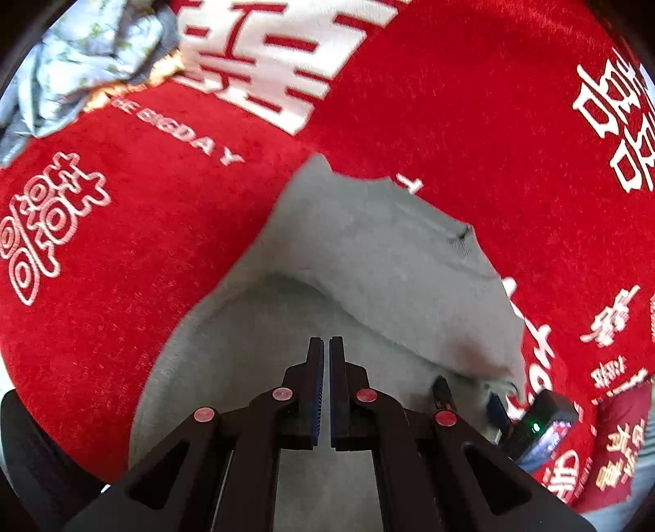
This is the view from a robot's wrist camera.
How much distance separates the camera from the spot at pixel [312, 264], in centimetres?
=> 25.1 centimetres
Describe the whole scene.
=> A black two-jaw gripper reaches toward a rumpled grey garment lying on a bright red blanket with white characters. A light blue patterned cloth is bunched at the upper left, and a small dark device with a lit screen sits at the lower right near a dark red item with gold characters.
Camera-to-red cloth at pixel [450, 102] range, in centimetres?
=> 24.4 centimetres
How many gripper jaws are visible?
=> Two
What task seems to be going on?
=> Folding or picking up a garment
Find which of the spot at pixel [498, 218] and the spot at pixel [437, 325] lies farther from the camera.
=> the spot at pixel [498, 218]
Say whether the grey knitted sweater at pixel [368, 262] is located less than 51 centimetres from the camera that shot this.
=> yep
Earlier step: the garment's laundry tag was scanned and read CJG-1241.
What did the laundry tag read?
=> The laundry tag read CJG-1241.
